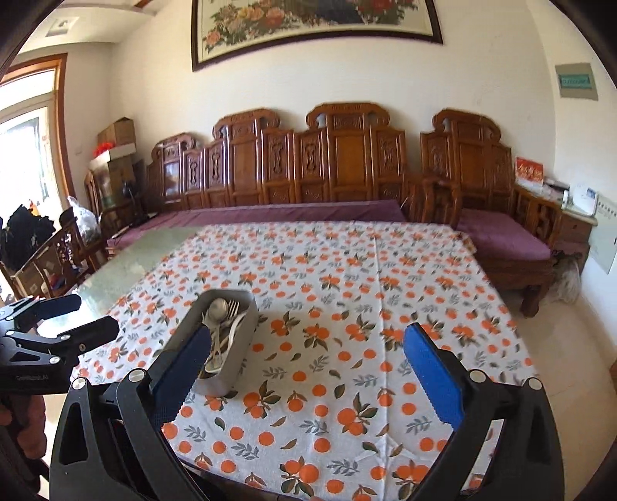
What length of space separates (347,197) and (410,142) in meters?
0.570

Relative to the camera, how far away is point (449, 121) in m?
1.117

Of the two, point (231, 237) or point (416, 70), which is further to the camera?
point (416, 70)

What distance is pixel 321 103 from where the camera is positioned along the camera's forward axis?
129.4 cm

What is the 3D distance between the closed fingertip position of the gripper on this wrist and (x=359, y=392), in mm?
243

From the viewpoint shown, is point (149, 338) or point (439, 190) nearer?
point (149, 338)

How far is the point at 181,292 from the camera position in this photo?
21.80 inches

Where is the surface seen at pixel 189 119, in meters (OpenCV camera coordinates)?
(-0.946, -1.127, 1.489)

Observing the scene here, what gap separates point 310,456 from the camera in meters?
0.222

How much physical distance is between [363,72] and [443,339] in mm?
1548

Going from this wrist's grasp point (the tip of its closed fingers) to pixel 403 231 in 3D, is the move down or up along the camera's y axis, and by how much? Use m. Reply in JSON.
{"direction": "up", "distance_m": 0.135}

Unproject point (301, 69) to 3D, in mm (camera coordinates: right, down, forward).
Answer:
(-36, -1256, 1194)

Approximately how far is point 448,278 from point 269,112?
4.772ft

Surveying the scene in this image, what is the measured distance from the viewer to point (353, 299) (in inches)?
19.14

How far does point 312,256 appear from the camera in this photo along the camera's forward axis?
662 mm

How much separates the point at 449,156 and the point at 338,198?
78.4 centimetres

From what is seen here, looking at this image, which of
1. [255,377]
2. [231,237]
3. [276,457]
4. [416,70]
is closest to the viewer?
[276,457]

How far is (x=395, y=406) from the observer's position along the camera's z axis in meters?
0.271

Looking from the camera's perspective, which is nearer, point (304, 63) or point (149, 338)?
point (149, 338)

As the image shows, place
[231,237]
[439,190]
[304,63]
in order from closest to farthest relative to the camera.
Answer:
1. [231,237]
2. [439,190]
3. [304,63]

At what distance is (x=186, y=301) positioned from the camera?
51.9 cm

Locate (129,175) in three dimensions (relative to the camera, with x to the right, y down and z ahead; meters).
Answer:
(-1.615, -0.771, 1.616)

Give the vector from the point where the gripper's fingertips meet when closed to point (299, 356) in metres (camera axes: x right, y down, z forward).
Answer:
(-0.015, 0.123, 0.243)

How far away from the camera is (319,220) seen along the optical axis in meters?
1.194

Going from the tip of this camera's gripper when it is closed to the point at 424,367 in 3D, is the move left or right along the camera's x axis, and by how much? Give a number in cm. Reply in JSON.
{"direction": "right", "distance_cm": 5.2}

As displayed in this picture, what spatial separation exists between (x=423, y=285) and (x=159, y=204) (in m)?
2.103

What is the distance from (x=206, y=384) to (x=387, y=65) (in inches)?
68.74
